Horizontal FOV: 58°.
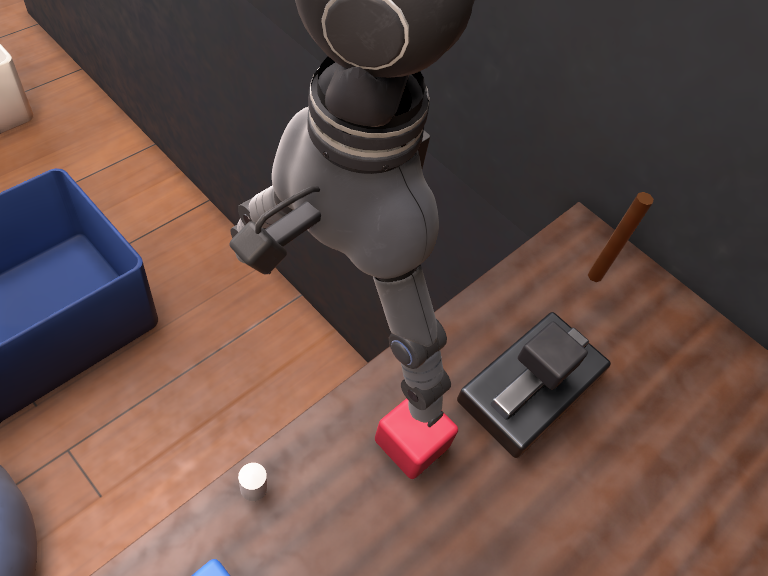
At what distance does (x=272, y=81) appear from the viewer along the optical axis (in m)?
1.401

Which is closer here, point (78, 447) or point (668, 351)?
point (668, 351)

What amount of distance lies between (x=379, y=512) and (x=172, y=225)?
146.2 centimetres

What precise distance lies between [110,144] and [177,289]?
576 millimetres

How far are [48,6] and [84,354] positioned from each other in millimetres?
1226

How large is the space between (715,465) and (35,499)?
1368 mm

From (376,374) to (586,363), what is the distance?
0.766 ft

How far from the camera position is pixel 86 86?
2.227 metres

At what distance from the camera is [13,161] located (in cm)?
202.1

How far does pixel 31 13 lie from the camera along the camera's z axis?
7.741 feet

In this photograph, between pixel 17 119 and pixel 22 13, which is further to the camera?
pixel 22 13

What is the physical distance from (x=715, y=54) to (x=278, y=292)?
4.426 feet

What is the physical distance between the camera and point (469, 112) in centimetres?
102.4

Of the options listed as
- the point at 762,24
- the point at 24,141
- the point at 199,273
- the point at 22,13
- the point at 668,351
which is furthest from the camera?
the point at 22,13

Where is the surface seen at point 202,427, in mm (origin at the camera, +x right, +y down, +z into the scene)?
(-427, 328, 1645)

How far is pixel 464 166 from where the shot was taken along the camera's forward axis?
1.097m

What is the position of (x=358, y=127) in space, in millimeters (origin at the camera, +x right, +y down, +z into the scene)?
(-12, -76, 331)

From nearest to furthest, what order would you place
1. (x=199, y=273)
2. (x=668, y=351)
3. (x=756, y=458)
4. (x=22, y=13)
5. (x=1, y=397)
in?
1. (x=756, y=458)
2. (x=668, y=351)
3. (x=1, y=397)
4. (x=199, y=273)
5. (x=22, y=13)

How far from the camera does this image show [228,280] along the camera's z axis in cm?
188.3

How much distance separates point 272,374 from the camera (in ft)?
5.720

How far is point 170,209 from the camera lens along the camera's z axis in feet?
6.540

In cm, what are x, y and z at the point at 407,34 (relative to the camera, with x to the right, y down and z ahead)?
(0.9, -9.8, 27.0)

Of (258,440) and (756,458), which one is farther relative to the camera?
(258,440)
